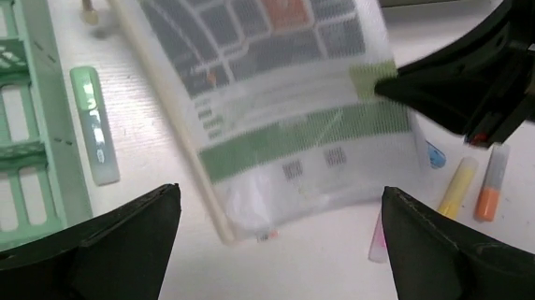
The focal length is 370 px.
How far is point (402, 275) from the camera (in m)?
0.120
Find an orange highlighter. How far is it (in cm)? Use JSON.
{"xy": [489, 195], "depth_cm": 51.3}
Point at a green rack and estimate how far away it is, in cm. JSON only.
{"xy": [30, 63], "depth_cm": 28.1}
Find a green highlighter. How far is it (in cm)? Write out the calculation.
Position in the image: (84, 77)
Edge pixels: (82, 67), (107, 184)
Size in the image = √((107 - 82)² + (184 - 67)²) = 120 px
Physical size ≈ 11.8 cm
Distance from the camera = focal length × physical size / size in the image = 370 × 11.8 / 120 = 36.4 cm
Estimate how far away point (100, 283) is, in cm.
9.0
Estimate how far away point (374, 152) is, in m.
0.363
